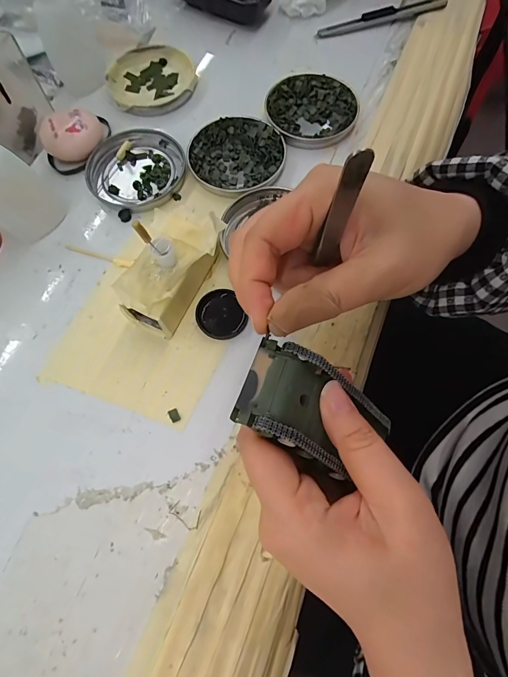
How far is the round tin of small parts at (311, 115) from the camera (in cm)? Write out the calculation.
Edges: (264, 110), (359, 110)
Real span ≈ 8.2 cm
Span in pixels = 359 - 264 = 95 px
Focal length ≈ 350 px
Distance = focal length × real span / span in pixels = 350 × 8.2 / 95 = 30.2 cm
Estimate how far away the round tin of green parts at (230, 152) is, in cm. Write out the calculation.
Edges: (187, 156), (285, 156)
Real span ≈ 8.2 cm
Span in pixels = 285 - 187 = 98 px
Distance = focal length × real span / span in pixels = 350 × 8.2 / 98 = 29.3 cm
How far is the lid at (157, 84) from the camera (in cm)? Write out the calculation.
Edges: (106, 80), (198, 80)
Real span ≈ 8.5 cm
Span in pixels = 198 - 106 = 92 px
Distance = focal length × real span / span in pixels = 350 × 8.5 / 92 = 32.3 cm
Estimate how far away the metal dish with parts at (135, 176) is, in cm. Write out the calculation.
Edges: (84, 170), (185, 170)
Real span ≈ 8.4 cm
Span in pixels = 185 - 84 = 101 px
Distance = focal length × real span / span in pixels = 350 × 8.4 / 101 = 29.1 cm
